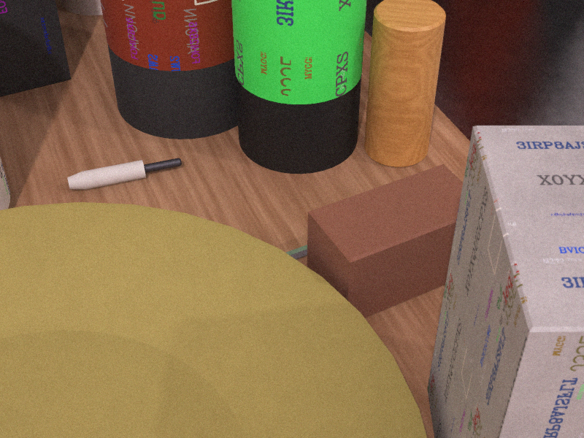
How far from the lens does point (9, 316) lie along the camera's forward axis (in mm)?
335

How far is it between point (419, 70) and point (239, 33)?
81mm

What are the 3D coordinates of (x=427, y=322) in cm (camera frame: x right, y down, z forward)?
(5.4, 4.1, 34.1)

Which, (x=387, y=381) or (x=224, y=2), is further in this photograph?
(x=224, y=2)

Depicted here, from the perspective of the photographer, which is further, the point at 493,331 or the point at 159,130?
the point at 159,130

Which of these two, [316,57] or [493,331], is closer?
[493,331]

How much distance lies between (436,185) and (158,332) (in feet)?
0.411

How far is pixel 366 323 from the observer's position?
312 mm

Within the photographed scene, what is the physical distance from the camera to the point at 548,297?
18.8 cm

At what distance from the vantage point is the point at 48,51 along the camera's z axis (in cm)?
45.6

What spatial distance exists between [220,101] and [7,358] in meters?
0.166

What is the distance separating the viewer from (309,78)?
1.233 ft

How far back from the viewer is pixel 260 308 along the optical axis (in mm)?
327

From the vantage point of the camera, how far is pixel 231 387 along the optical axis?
0.311 m

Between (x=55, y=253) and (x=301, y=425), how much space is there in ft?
0.419

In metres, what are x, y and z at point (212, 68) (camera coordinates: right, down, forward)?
(-0.038, -0.072, 0.410)

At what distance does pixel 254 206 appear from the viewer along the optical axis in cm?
39.3
